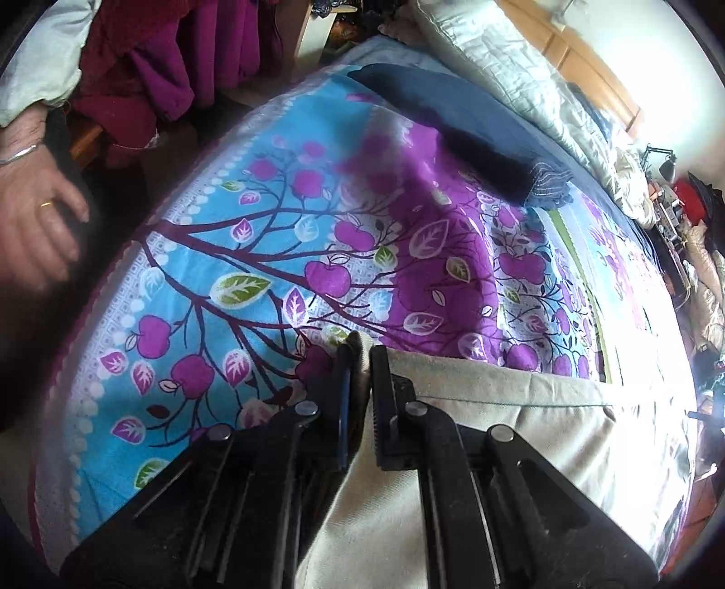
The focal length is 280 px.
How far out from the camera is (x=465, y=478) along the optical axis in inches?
1.90

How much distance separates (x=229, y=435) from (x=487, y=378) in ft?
0.41

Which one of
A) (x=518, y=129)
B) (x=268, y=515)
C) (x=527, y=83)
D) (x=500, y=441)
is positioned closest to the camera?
(x=268, y=515)

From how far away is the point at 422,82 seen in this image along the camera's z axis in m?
0.27

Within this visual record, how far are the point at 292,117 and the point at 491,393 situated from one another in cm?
24.0

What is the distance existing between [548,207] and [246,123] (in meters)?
0.32

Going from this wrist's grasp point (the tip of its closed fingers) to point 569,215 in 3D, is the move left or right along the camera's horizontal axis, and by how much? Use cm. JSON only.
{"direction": "right", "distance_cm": 29.8}

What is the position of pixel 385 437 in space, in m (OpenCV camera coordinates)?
(0.008, 0.042, 0.071)

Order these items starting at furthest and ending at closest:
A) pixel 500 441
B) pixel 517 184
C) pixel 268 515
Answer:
pixel 517 184 > pixel 500 441 > pixel 268 515

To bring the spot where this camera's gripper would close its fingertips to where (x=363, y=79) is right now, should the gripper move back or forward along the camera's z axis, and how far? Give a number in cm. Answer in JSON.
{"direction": "forward", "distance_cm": 12.9}

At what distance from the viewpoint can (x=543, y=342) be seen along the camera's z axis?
160 millimetres

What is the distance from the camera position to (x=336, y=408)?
7.9 centimetres

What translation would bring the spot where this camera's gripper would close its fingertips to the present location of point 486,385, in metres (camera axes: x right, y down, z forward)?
(0.069, 0.017, 0.001)

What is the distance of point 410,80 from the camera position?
0.866 feet

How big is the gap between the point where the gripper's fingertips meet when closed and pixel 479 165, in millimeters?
209

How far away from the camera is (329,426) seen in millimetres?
73

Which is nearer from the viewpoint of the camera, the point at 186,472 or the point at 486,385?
the point at 186,472

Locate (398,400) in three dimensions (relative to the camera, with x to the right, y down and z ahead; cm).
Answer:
(1.3, 3.6, 8.5)

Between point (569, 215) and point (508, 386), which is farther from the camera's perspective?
point (569, 215)

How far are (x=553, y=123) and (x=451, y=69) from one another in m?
0.33

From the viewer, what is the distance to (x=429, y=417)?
72 millimetres

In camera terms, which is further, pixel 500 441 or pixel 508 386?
pixel 508 386

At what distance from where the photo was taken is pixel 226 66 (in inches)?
15.19

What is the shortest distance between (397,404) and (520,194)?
235 mm

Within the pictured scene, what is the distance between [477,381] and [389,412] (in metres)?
0.08

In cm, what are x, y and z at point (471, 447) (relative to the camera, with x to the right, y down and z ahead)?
(3.2, 4.5, 6.5)

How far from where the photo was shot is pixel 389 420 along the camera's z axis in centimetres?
7.6
